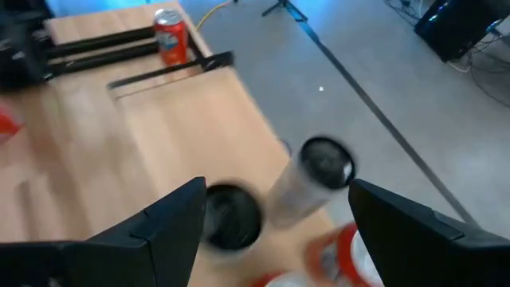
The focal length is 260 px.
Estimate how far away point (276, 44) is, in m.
2.033
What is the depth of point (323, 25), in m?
2.272
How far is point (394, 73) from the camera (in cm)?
213.9
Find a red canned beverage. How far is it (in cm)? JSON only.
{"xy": [169, 22], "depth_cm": 52.6}
